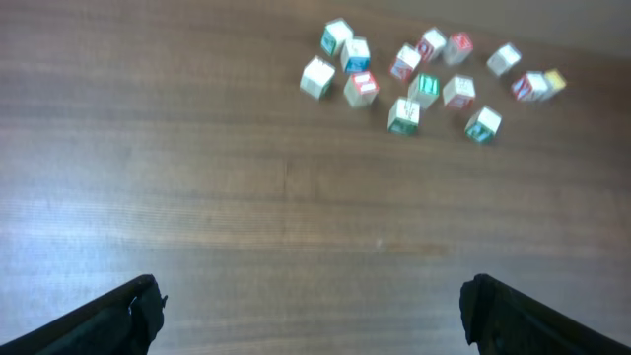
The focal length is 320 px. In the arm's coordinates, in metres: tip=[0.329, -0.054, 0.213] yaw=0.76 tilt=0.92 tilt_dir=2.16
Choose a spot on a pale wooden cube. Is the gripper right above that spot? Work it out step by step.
Pale wooden cube: at (318, 73)
Where the gripper would land: (262, 316)
Offset right in the image: about 0.043 m
Offset up in the image: about 0.272 m
Image right, in the arm's axes = (cos(yaw), sin(yaw)) = (cos(0.76), sin(0.76)) = (0.725, 0.689)
Image up, in the arm's axes = (-sin(yaw), cos(yaw)) = (-0.689, 0.725)
Move = offset right * image right + offset up * image up = 0.043 * (0.725, 0.689) + 0.272 * (-0.689, 0.725) = (-0.156, 0.227) m
Goal = tip + move = (0.329, -0.054) + (-0.156, 0.227) = (0.173, 0.173) m
Length of the move = sqrt((-0.156)^2 + 0.227^2) = 0.275 m
Lined up (within 0.02 m)? 0.275 >= 0.02, so no
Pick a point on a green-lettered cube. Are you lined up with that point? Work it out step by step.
Green-lettered cube: at (483, 124)
Where the gripper would land: (262, 316)
Offset right in the image: about 0.268 m
Offset up in the image: about 0.236 m
Image right, in the arm's axes = (cos(yaw), sin(yaw)) = (cos(0.76), sin(0.76)) = (0.725, 0.689)
Image up, in the arm's axes = (-sin(yaw), cos(yaw)) = (-0.689, 0.725)
Move = offset right * image right + offset up * image up = 0.268 * (0.725, 0.689) + 0.236 * (-0.689, 0.725) = (0.032, 0.356) m
Goal = tip + move = (0.329, -0.054) + (0.032, 0.356) = (0.361, 0.302) m
Length of the move = sqrt(0.032^2 + 0.356^2) = 0.357 m
Lined up (within 0.02 m)? 0.357 >= 0.02, so no
